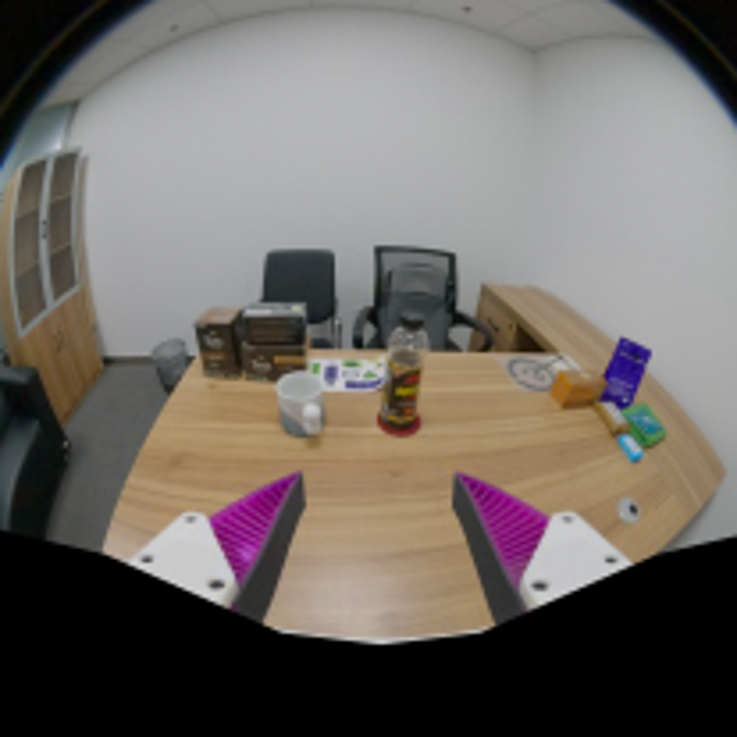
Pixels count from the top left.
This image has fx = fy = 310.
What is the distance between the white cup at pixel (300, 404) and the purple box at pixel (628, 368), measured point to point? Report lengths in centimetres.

85.1 centimeters

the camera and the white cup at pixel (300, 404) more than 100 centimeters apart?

no

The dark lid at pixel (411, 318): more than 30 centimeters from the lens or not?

yes

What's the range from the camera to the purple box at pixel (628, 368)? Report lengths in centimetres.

64.0 centimeters

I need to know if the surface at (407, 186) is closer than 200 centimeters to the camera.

yes

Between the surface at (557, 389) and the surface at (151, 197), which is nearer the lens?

the surface at (557, 389)

